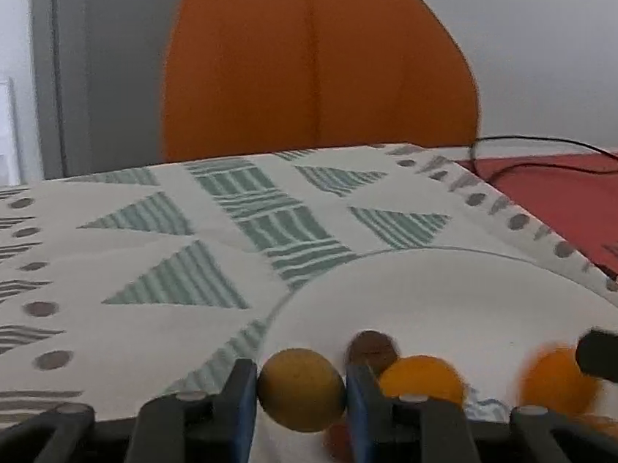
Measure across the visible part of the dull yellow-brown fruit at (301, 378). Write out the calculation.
True span ≈ 2.2 cm
Edges: (301, 348), (301, 432)
Apparent span = 432 - 348 = 84 px
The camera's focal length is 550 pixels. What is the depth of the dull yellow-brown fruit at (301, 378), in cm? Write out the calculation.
Distance from the camera = focal length · true span / apparent span = 550 · 2.2 / 84 = 14.4 cm
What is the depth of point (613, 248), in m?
0.419
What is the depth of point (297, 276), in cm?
32.9
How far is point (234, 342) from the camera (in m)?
0.274
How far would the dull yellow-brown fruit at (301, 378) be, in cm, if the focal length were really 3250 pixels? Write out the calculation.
Distance from the camera = focal length · true span / apparent span = 3250 · 2.2 / 84 = 85.1 cm
